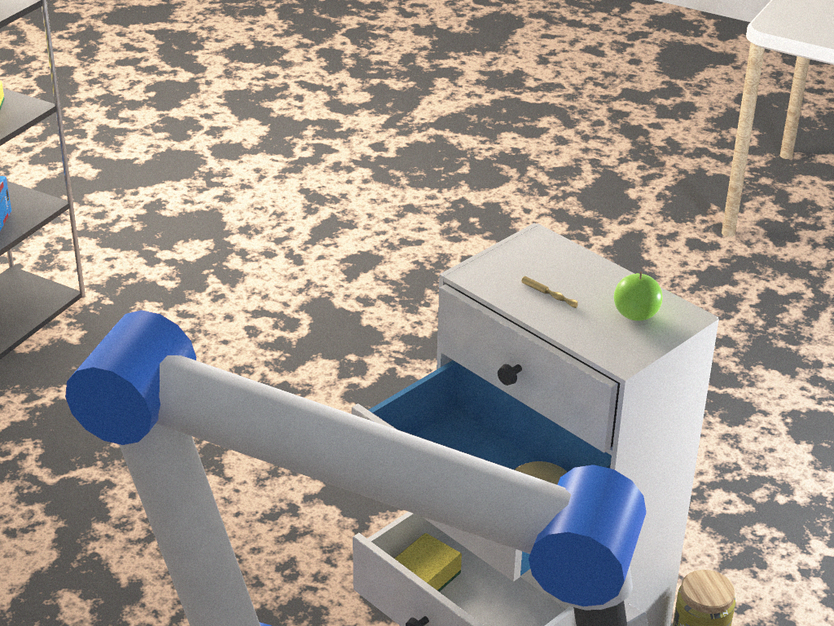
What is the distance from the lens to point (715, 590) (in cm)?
216.5

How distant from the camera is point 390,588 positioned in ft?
6.890

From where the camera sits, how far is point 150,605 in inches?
91.09

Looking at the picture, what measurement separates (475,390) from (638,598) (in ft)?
1.221

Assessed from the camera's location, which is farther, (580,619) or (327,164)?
(327,164)

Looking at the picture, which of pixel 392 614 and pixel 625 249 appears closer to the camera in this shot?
pixel 392 614

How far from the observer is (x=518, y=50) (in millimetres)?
3893

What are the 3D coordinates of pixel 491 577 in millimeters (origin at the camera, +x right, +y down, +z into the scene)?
(107, 378, 2199)

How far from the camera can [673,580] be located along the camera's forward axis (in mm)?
2203

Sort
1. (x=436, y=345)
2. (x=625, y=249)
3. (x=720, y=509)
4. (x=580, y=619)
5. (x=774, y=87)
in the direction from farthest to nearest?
(x=774, y=87)
(x=625, y=249)
(x=436, y=345)
(x=720, y=509)
(x=580, y=619)

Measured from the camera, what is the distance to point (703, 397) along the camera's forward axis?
2.011 meters

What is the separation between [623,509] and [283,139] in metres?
2.012

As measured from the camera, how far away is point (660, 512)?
6.786ft

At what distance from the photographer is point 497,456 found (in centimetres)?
206.7

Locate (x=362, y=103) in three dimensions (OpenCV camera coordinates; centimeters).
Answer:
(-12.9, -49.8, 364.8)

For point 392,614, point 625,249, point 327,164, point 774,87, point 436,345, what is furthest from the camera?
point 774,87

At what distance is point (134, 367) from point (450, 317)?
505 millimetres

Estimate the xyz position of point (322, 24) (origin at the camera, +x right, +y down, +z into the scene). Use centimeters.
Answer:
(-24.7, -75.3, 400.6)

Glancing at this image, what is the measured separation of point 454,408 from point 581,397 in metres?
0.295

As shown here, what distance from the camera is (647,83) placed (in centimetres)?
375.5

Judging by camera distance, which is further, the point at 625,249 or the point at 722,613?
the point at 625,249

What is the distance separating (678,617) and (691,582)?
54 millimetres

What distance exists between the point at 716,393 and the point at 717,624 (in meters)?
0.678
